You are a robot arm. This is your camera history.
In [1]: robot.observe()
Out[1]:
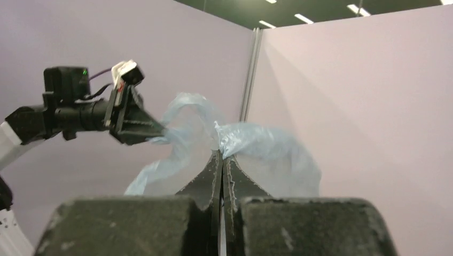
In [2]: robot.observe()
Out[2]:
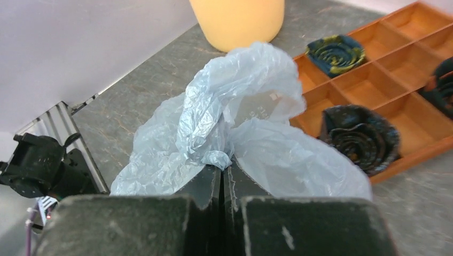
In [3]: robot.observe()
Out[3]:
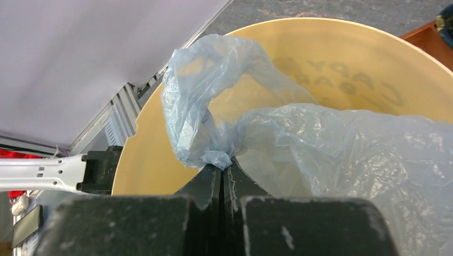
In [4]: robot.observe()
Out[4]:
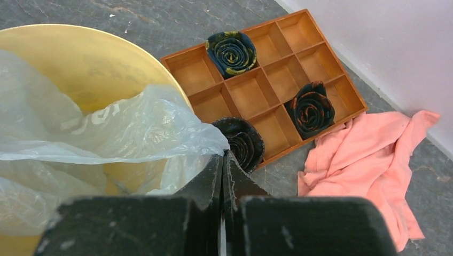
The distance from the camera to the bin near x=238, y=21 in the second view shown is 48.8 cm.
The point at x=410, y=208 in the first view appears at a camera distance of 61.3 cm.
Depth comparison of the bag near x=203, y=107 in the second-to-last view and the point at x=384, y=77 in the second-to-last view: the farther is the point at x=384, y=77 in the second-to-last view.
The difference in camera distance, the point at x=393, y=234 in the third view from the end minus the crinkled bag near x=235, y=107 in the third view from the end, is 17.1 cm.
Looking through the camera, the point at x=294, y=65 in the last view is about 49.0 cm away.
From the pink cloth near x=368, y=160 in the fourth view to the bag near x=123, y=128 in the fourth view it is 46.2 cm.
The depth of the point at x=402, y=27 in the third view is 34.9 cm.
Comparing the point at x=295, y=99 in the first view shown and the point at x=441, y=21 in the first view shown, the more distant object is the point at x=295, y=99 in the first view shown.
